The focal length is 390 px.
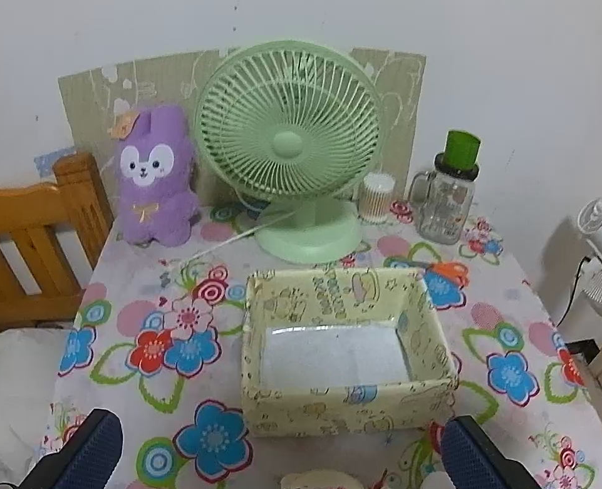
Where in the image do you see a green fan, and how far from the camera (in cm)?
(291, 145), 41.4 cm

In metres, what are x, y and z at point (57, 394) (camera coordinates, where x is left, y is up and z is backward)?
(0.308, -0.179, -0.387)

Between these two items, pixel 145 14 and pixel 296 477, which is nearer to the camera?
pixel 296 477

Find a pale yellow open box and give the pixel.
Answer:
(347, 360)

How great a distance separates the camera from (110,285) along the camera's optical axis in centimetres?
54.0

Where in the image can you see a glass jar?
(450, 189)

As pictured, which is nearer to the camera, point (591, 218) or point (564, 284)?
point (591, 218)

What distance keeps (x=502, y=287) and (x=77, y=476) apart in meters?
0.61

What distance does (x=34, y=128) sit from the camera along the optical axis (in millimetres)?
546

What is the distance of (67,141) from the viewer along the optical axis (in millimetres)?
579

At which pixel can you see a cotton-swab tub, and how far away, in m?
(379, 199), 0.641 m

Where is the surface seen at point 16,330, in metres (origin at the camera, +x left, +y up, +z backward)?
(0.505, -0.135, -0.535)

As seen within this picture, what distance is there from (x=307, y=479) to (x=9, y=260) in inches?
31.52

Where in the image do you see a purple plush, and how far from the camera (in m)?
(152, 177), 0.554 m

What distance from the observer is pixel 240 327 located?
19.13 inches

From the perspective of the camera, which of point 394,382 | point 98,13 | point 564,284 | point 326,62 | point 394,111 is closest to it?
point 326,62

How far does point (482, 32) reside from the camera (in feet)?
1.76

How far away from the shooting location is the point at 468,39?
21.51 inches

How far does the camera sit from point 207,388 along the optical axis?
41.2cm

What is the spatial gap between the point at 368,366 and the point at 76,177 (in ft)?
1.83

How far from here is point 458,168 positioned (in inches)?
21.66

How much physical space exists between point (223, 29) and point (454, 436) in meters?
0.59
